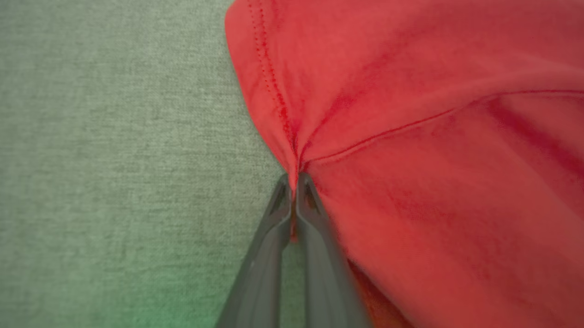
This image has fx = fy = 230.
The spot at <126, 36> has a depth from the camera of 12 cm.
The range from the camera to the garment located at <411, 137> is 11 cm.
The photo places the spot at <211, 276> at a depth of 10 cm.
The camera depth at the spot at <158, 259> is 10 cm.
